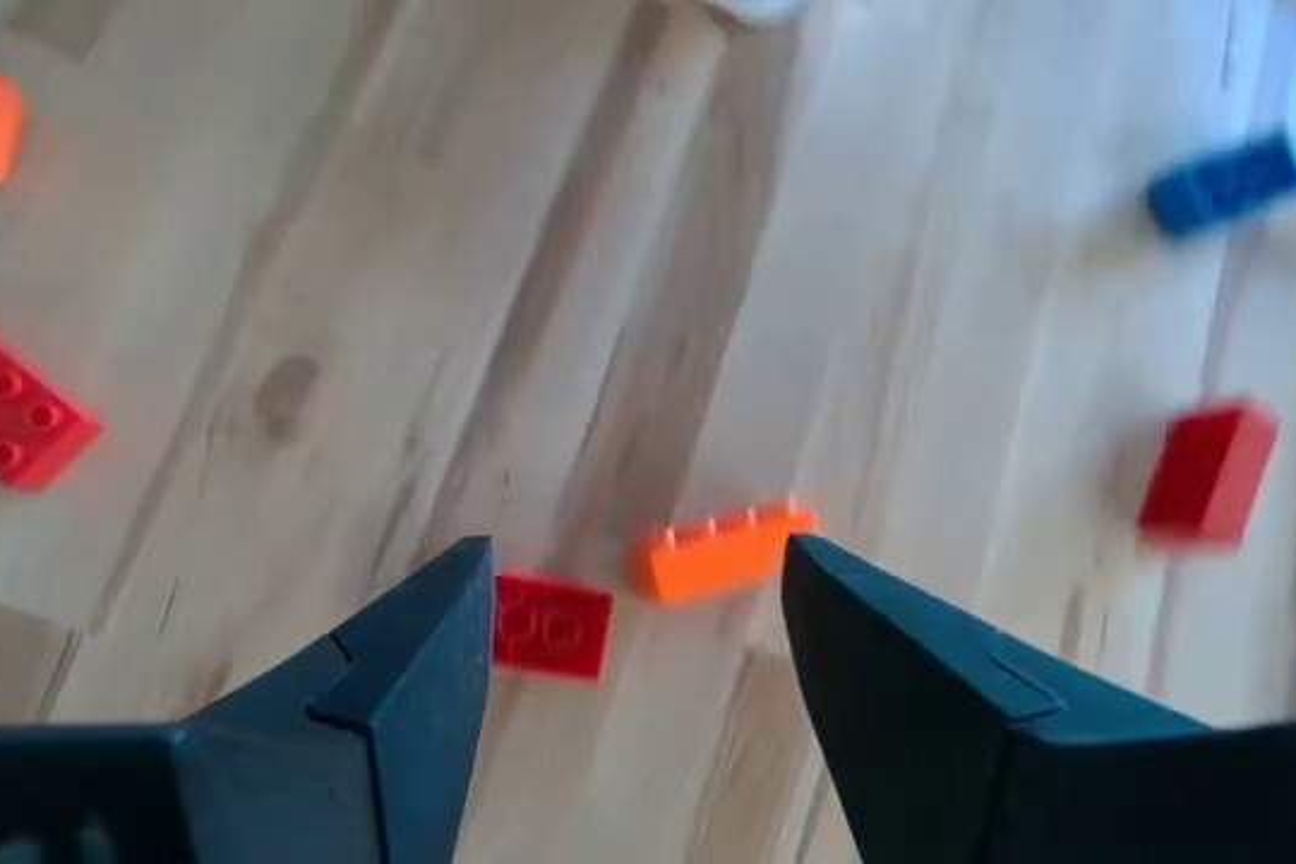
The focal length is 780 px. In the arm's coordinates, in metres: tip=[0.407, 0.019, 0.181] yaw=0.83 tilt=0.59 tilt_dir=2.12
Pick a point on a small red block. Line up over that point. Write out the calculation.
Small red block: pixel (553, 627)
Where the gripper would land: (506, 588)
Gap right in the picture ≈ 0.016 m
Gap up in the picture ≈ -0.014 m
Picture right, in the arm's axes = (cos(yaw), sin(yaw)) = (cos(0.83), sin(0.83)) = (0.675, 0.738)
Picture up, in the arm's axes = (-sin(yaw), cos(yaw)) = (-0.738, 0.675)
Move = gap right × picture right + gap up × picture up = 0.016 × (0.675, 0.738) + (-0.014) × (-0.738, 0.675) = (0.021, 0.002) m
New position = tip + move = (0.407, 0.019) + (0.021, 0.002) = (0.428, 0.021) m
Length of the move = √(0.021² + 0.002²) = 0.021 m
Lined up before the move (within 0.02 m)? 0.021 ≥ 0.02, so no
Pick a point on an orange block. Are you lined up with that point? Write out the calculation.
Orange block: pixel (723, 550)
Where the gripper would land: (506, 588)
Gap right in the picture ≈ 0.075 m
Gap up in the picture ≈ 0.013 m
Picture right, in the arm's axes = (cos(yaw), sin(yaw)) = (cos(0.83), sin(0.83)) = (0.675, 0.738)
Picture up, in the arm's axes = (-sin(yaw), cos(yaw)) = (-0.738, 0.675)
Move = gap right × picture right + gap up × picture up = 0.075 × (0.675, 0.738) + 0.013 × (-0.738, 0.675) = (0.041, 0.064) m
New position = tip + move = (0.407, 0.019) + (0.041, 0.064) = (0.448, 0.083) m
Length of the move = √(0.041² + 0.064²) = 0.076 m
Lined up (within 0.02 m)? 0.076 ≥ 0.02, so no
